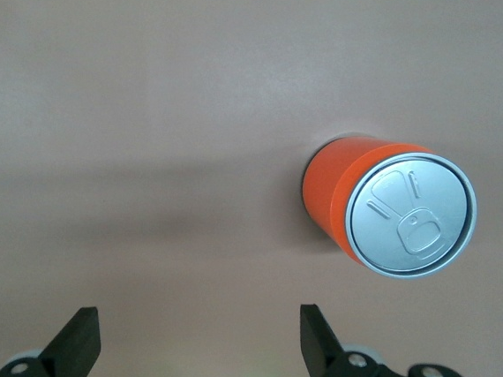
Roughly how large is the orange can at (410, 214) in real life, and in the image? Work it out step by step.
Actual size ≈ 24.4 cm
Edges: (311, 161), (466, 244)
Size in pixels = √((466 - 311)² + (244 - 161)²) = 176 px
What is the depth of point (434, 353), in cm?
68.9
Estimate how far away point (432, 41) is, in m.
0.566
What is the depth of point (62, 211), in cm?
62.6
